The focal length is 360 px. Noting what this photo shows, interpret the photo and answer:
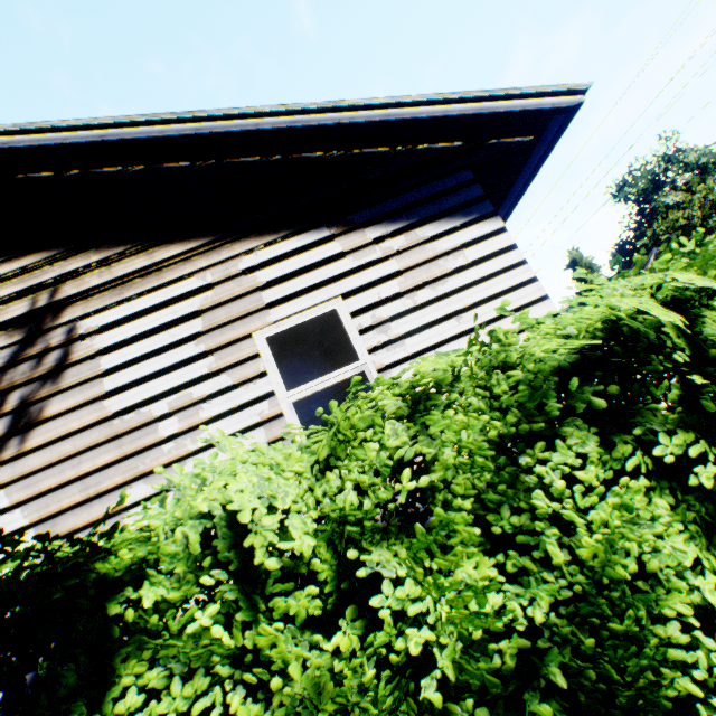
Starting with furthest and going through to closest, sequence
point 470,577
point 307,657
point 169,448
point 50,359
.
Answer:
point 50,359 > point 169,448 > point 470,577 > point 307,657

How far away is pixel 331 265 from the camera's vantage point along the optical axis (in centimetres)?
404

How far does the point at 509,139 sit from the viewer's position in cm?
444

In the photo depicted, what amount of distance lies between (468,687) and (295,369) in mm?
6857

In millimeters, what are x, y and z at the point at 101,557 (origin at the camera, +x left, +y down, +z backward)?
(1255, 976, -1750)

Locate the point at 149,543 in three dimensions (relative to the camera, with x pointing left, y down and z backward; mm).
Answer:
(1058, 939, -1815)

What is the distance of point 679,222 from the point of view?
56.7 meters

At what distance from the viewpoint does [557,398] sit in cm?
187

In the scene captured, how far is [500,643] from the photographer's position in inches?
62.9

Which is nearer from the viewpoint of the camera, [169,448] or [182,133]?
[169,448]

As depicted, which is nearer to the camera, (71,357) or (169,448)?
(169,448)

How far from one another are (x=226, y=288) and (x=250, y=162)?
1668 millimetres

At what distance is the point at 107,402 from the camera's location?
368 centimetres

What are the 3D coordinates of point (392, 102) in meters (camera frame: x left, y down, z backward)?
(-0.37, -2.74, -3.83)

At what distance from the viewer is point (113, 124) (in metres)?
3.81

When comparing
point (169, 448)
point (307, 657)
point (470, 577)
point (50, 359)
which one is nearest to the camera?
point (307, 657)

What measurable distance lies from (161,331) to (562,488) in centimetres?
388

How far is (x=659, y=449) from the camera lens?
71.7 inches

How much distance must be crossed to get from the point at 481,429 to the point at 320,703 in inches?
56.9

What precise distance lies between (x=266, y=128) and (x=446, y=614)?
14.8 feet

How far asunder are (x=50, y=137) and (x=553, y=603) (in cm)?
595

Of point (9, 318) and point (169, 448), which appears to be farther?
point (9, 318)

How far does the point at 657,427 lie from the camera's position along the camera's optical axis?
1879 millimetres
